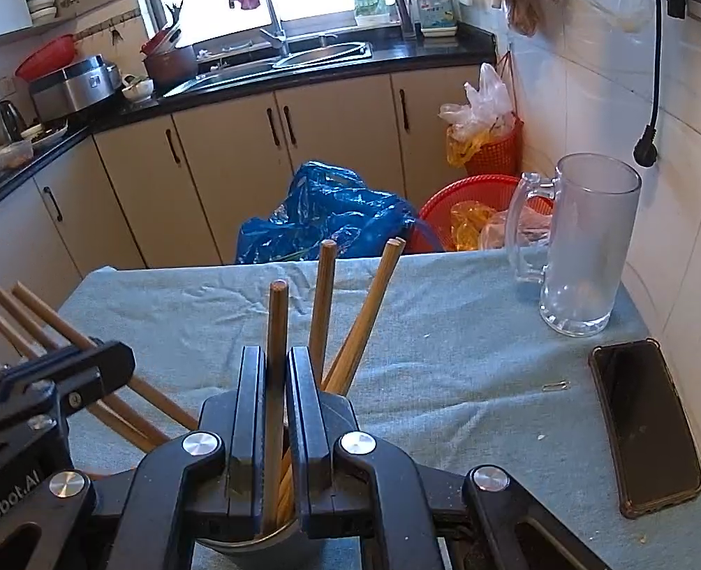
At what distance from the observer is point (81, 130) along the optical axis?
1.23 meters

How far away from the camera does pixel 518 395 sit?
0.34 metres

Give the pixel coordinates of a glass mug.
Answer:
[584, 247]

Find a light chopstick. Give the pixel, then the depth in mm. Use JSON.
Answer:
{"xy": [276, 324], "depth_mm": 128}

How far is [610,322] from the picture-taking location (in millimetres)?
376

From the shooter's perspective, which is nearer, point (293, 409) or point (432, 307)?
point (293, 409)

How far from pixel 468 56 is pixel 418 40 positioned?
0.35 meters

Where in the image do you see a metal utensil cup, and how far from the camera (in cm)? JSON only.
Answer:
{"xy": [276, 558], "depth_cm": 21.1}

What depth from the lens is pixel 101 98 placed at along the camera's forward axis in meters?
1.29

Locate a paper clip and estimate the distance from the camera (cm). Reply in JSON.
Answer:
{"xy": [556, 385], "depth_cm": 33.6}

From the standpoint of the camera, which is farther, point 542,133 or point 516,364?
point 542,133

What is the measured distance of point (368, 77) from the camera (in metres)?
1.19

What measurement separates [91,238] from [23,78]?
907 millimetres

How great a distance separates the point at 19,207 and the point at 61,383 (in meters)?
1.24

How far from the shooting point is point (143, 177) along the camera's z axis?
141.4 centimetres

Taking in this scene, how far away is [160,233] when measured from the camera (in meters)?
1.58

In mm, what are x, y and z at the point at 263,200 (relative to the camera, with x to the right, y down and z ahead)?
(-302, -297, 1462)

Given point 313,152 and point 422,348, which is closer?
point 422,348

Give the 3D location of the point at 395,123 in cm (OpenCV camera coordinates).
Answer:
(15.4, -49.6, 127.6)

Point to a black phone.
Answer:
(646, 429)

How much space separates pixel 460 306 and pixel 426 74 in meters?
1.00

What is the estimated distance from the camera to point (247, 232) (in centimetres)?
79.0
